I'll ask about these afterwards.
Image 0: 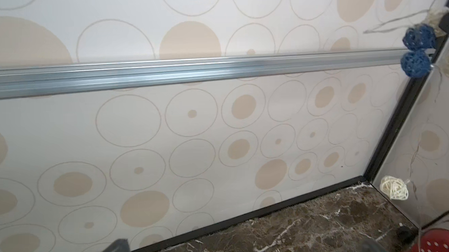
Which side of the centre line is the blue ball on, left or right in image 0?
right
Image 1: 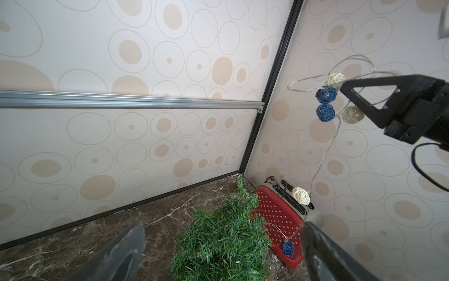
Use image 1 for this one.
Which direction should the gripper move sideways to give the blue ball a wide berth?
left
